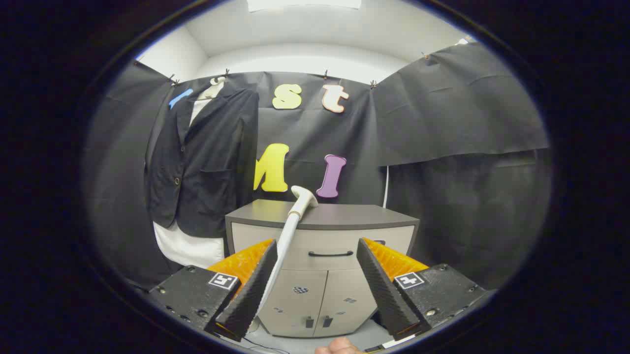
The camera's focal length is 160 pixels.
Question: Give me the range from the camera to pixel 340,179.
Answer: about 106.4cm

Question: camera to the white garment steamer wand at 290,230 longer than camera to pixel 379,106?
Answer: no

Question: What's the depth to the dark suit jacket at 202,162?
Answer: about 39.7cm

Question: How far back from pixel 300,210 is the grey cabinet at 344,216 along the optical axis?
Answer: about 7.5cm

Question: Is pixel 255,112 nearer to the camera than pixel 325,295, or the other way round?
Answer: pixel 325,295

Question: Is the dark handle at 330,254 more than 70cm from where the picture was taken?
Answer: no

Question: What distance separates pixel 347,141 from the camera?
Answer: about 102.8cm

